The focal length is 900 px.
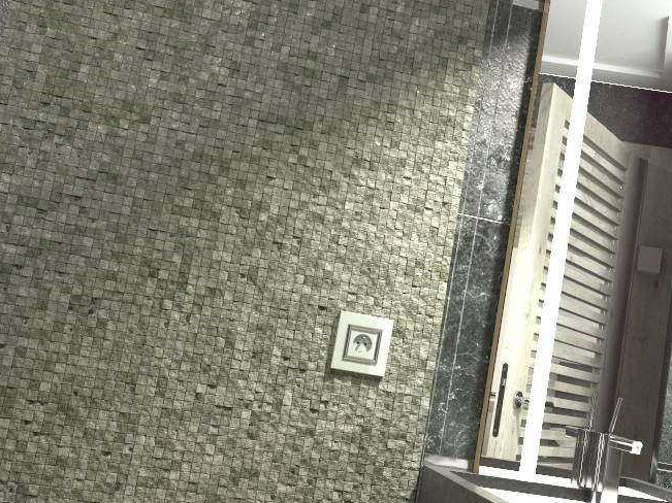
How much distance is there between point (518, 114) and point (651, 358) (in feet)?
2.18

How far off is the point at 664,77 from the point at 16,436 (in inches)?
66.2

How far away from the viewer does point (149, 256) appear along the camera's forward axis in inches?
78.3

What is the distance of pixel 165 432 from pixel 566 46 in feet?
4.19

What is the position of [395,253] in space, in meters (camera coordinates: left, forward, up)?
(-0.14, 2.07, 0.00)

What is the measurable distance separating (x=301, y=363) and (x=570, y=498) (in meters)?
0.68

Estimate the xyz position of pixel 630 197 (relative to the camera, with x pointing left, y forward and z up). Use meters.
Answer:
(-0.71, 2.12, 0.13)

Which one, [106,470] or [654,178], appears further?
[654,178]

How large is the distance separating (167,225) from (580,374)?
99cm

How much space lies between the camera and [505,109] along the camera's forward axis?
214 centimetres

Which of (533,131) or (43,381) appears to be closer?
(43,381)

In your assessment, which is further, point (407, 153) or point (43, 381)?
point (407, 153)

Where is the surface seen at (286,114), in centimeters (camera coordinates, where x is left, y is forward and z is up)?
(11, 206, 31)

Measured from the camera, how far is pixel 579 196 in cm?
210

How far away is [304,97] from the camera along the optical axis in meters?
2.07

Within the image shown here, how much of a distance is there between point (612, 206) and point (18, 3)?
4.61ft

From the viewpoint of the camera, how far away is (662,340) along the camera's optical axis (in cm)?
209

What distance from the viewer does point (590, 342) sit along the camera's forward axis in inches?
81.4

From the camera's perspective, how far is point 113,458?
1937 millimetres

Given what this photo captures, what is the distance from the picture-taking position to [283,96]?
81.3 inches

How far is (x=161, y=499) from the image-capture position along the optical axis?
1944 millimetres
